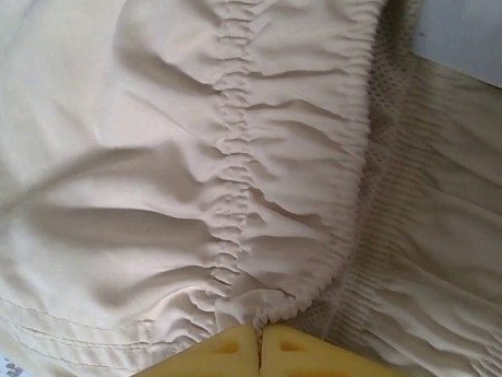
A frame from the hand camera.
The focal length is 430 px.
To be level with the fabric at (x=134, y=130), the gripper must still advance 0.08 m.
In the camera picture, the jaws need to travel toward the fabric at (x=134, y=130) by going up.
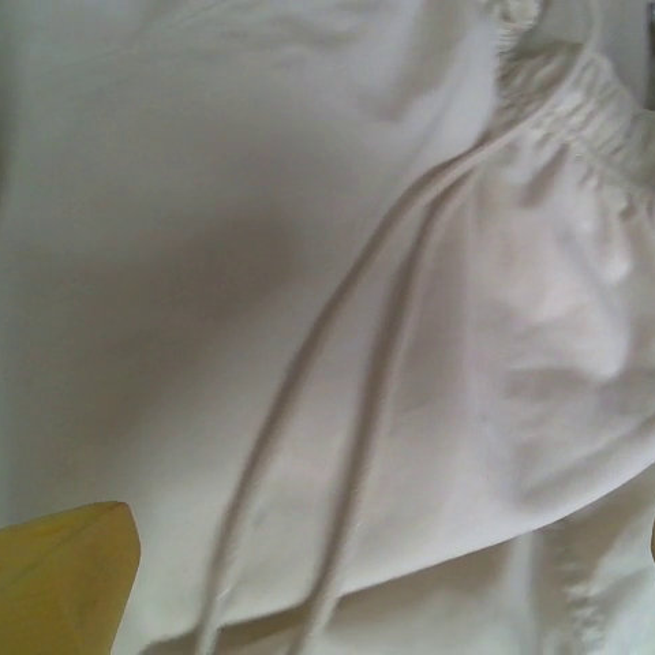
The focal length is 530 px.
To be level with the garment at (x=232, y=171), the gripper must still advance 0.13 m.
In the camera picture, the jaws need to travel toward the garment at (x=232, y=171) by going up.
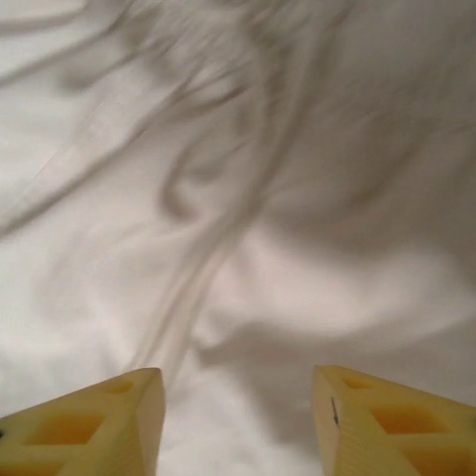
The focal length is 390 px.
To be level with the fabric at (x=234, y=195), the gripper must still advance 0.09 m.
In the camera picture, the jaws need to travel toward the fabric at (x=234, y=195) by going up.
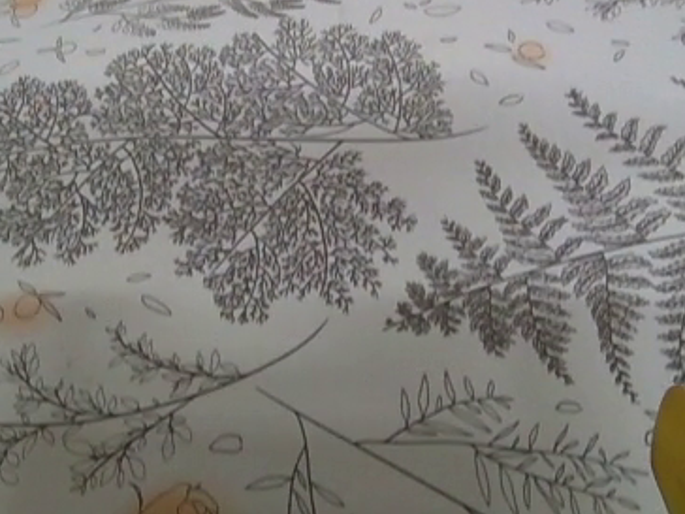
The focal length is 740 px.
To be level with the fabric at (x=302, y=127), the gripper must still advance 0.12 m.
